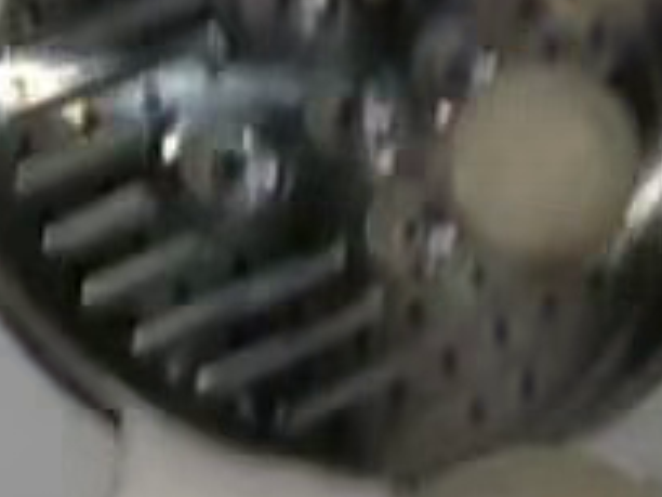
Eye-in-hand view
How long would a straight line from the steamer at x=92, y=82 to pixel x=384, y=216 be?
I get 4.6 inches.
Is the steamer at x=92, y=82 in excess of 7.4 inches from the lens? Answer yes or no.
Yes.
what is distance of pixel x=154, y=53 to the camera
That's 16.5 inches.
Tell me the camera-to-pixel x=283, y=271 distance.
That's 16.0 inches.
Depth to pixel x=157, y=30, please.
The camera is 16.6 inches from pixel x=157, y=30.
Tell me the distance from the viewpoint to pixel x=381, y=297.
Pixel x=381, y=297 sits about 16.2 inches away.
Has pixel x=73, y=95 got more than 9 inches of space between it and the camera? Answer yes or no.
Yes.
